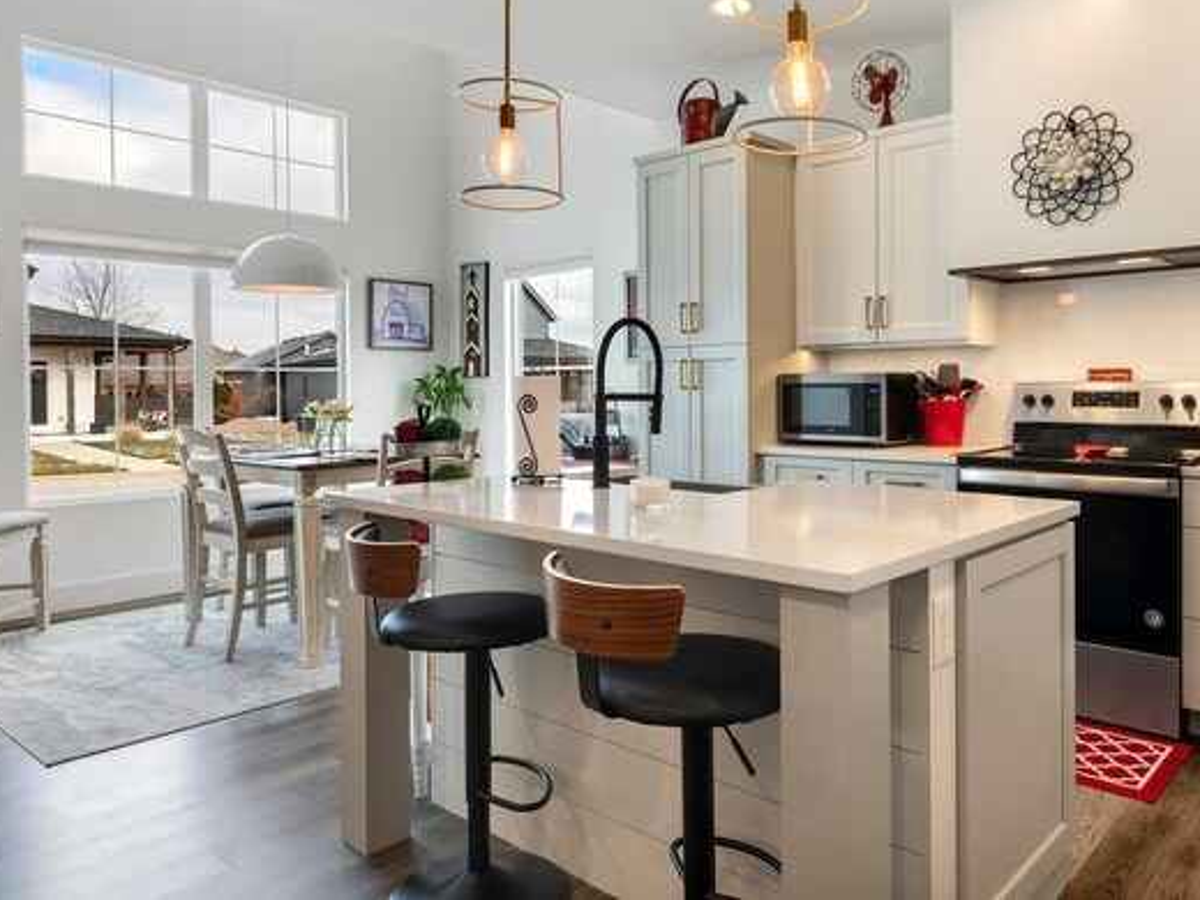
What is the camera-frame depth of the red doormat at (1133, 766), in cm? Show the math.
Opposite edges: (1075, 727), (1190, 751)
Physical span parallel to the image plane ~ 36.8 cm
Span in pixels = sqrt((1190 - 1075)**2 + (751 - 727)**2) = 117 px
Focal length ~ 950 px
Distance from the camera = focal length * physical span / span in pixels = 950 * 36.8 / 117 = 298.8 cm
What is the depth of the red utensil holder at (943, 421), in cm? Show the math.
Opposite edges: (944, 395), (944, 448)
Physical span parallel to the image plane ~ 22.7 cm
Span in pixels = 448 - 395 = 53 px
Distance from the camera = focal length * physical span / span in pixels = 950 * 22.7 / 53 = 406.9 cm
